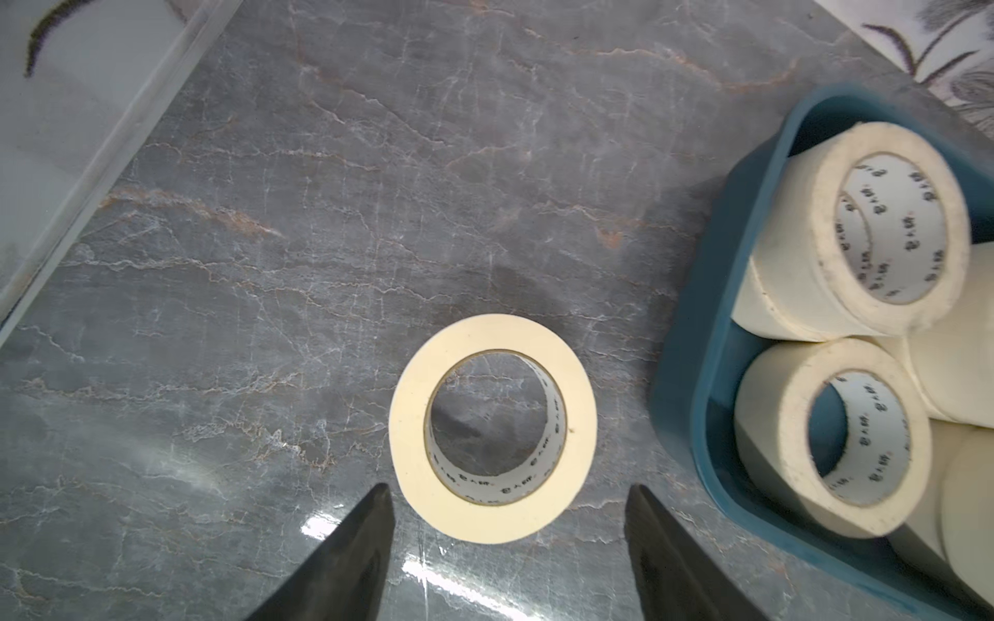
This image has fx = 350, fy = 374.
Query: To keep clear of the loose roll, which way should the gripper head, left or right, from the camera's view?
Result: Right.
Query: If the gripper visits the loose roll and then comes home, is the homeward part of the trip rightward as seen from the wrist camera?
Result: Yes.
